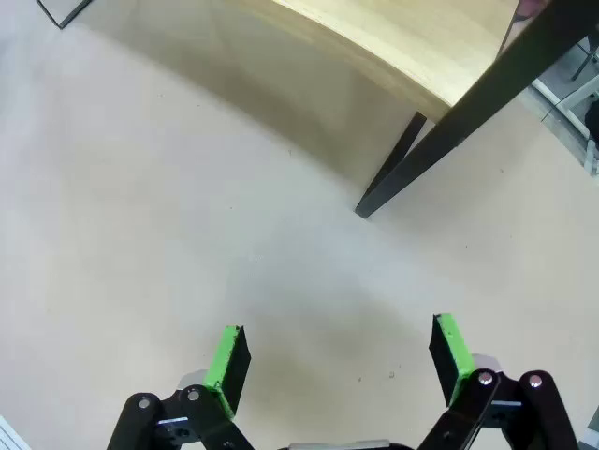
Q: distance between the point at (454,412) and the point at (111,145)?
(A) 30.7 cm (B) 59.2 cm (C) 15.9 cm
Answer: A
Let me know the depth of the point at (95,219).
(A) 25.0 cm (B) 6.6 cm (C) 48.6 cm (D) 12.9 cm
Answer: A
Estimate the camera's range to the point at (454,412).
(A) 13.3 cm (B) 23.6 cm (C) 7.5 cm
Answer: C
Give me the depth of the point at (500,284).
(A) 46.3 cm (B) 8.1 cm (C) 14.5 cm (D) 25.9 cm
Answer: D
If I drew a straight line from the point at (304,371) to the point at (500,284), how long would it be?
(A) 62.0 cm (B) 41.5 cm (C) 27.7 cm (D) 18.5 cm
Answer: D
